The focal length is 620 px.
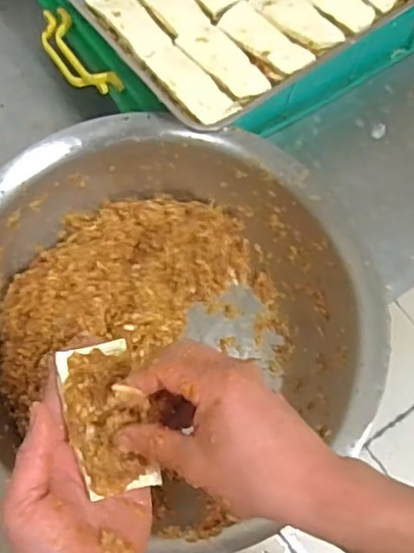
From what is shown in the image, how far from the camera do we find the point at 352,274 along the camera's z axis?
69.0 centimetres

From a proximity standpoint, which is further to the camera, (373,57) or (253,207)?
(373,57)

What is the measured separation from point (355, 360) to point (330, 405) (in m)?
0.055

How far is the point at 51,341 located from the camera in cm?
68.7

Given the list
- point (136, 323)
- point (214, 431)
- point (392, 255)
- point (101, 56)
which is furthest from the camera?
point (392, 255)

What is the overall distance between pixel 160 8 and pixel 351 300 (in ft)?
1.347

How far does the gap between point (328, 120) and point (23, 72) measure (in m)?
0.444

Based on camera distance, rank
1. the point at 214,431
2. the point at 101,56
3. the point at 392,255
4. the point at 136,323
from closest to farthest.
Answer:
the point at 214,431 → the point at 136,323 → the point at 101,56 → the point at 392,255

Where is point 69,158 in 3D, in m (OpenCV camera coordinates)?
(-0.158, -0.132, 0.703)

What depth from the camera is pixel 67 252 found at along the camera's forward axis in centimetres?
74.7

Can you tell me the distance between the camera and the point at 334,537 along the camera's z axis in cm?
35.4

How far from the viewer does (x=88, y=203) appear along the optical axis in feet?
2.546

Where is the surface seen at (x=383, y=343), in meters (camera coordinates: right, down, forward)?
(0.181, 0.072, 0.653)

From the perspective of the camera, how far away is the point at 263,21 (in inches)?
30.03

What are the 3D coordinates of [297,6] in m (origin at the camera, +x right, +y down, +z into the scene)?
(0.104, -0.317, 0.777)

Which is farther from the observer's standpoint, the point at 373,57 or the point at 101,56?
the point at 373,57

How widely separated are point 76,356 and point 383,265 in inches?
20.79

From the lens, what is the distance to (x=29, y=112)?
2.916 feet

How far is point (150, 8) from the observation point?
0.744m

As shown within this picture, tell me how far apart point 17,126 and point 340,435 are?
60.9 cm

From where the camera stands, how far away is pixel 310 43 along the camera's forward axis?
757 mm

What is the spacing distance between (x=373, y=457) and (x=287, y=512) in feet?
4.048

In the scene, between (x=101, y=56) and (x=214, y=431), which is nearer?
(x=214, y=431)
